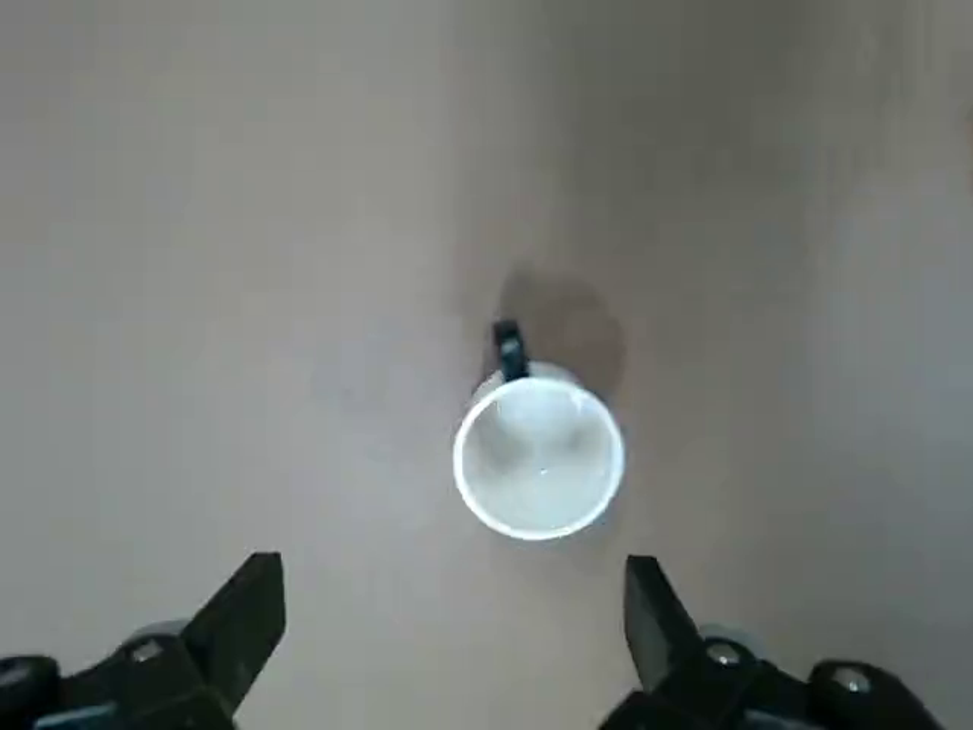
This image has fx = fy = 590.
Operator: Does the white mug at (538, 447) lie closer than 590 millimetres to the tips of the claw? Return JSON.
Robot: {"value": true}
